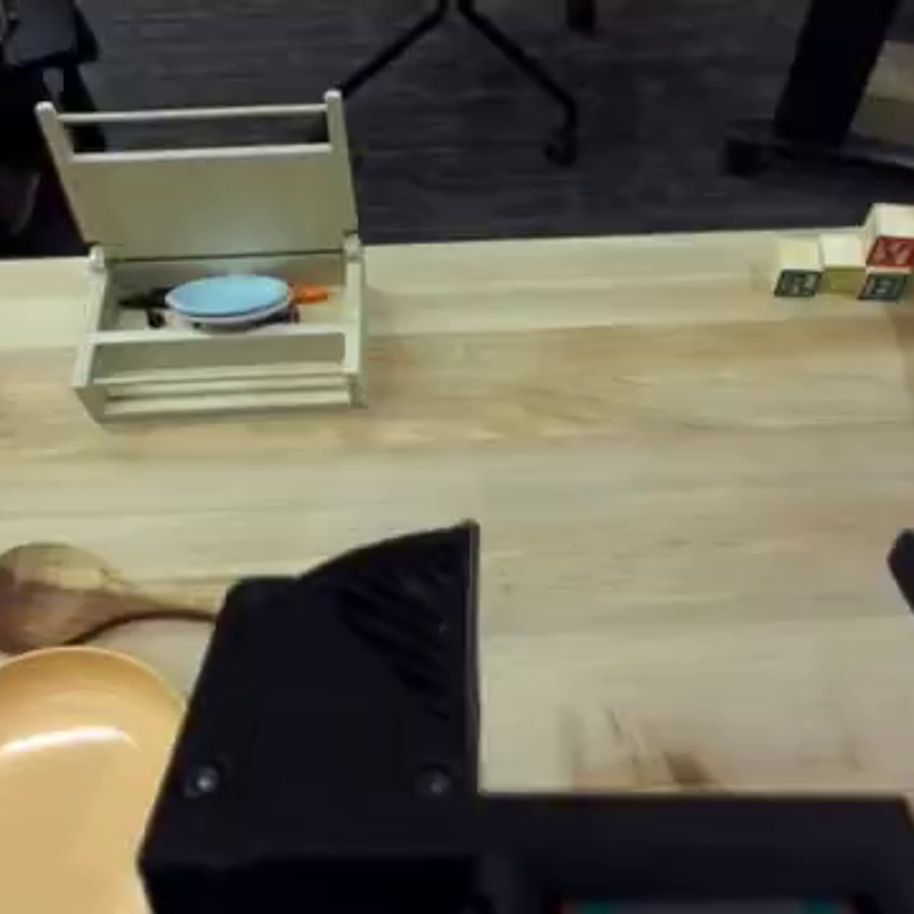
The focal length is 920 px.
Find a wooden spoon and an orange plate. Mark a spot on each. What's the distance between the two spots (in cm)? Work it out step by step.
Wooden spoon: pixel (46, 597), depth ≈ 55.6 cm
Orange plate: pixel (13, 803), depth ≈ 50.7 cm
Offset in the image plane ≈ 10.6 cm
Depth offset = 55.6 − 50.7 = 4.9 cm
Straight-line distance = √(offset in the image plane² + depth offset²) = √(10.6² + 4.9²) = 11.7 cm
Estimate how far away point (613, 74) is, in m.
2.155
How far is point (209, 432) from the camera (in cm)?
62.7
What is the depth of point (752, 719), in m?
0.526
